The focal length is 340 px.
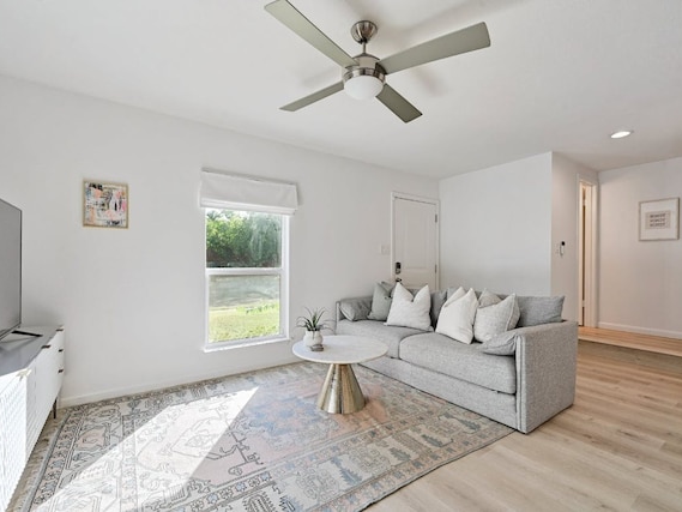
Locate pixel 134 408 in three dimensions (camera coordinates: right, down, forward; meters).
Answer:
(-1.53, 1.13, 2.46)

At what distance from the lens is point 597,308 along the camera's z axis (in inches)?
194

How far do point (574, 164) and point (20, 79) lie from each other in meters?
5.60

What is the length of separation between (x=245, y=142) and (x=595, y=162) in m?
4.30

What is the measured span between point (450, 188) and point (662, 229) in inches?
104

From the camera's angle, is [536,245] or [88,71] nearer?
[88,71]

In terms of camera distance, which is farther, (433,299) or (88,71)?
(433,299)

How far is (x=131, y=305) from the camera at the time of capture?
271 cm

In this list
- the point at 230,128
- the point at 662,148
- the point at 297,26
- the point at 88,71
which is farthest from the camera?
the point at 662,148

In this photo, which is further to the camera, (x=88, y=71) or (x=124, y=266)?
(x=124, y=266)

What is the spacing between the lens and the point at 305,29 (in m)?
1.46

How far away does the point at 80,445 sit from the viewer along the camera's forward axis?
1.97 metres

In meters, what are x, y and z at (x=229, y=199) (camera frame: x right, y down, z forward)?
(-1.05, -0.53, 3.15)

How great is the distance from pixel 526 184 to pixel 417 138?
1.62m

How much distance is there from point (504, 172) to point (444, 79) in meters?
2.47

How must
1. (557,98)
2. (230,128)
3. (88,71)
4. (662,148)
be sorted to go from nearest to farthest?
(88,71)
(557,98)
(230,128)
(662,148)

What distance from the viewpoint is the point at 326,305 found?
3.89 meters

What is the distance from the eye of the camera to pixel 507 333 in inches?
92.5

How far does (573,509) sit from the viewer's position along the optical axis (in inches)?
61.4

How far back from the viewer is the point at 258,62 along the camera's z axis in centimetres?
212

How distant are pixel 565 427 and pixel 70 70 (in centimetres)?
409

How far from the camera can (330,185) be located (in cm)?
395

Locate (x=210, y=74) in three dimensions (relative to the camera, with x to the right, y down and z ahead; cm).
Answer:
(-89, -122, 225)
